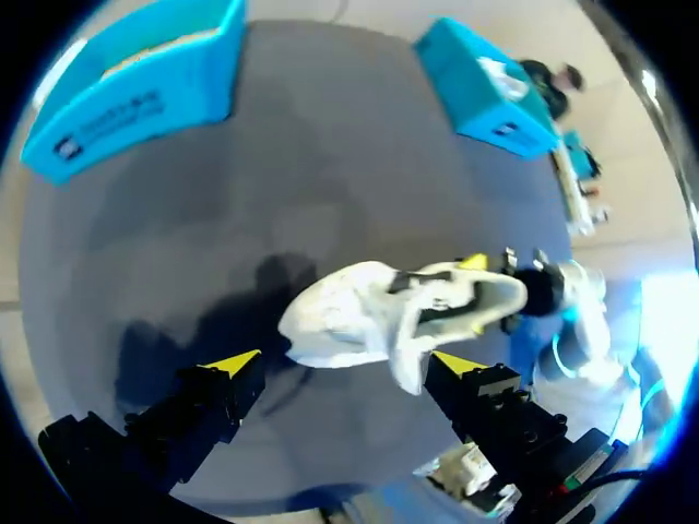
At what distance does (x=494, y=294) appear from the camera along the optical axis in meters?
0.267

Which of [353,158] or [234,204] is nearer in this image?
[234,204]

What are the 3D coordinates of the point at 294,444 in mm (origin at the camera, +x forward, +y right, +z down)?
(246, -74, 247)

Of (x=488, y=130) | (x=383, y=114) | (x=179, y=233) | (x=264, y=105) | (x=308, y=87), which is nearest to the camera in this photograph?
(x=179, y=233)

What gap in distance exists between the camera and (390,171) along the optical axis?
0.312 metres

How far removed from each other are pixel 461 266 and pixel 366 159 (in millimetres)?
199

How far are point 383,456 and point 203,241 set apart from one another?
1.376 feet

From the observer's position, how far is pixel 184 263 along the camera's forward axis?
8.67 inches

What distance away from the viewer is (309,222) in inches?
10.69

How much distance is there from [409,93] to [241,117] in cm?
30.8

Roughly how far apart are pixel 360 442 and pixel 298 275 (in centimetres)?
26.9

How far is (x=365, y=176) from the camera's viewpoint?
0.299 meters

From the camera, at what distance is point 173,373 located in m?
0.204

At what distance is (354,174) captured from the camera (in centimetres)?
29.3

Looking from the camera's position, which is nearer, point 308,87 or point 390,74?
point 308,87

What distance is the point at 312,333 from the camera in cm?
20.7

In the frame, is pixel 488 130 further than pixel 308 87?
Yes

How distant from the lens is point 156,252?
0.207 metres

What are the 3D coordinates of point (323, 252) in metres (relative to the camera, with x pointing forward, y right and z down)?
(0.276, -0.028, -0.018)

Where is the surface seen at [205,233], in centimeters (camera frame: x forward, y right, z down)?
(23.0, -16.4, -4.0)

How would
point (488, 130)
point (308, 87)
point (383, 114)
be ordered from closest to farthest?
point (308, 87) → point (383, 114) → point (488, 130)

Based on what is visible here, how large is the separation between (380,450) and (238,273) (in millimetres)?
344

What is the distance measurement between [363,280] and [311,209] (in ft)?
0.360
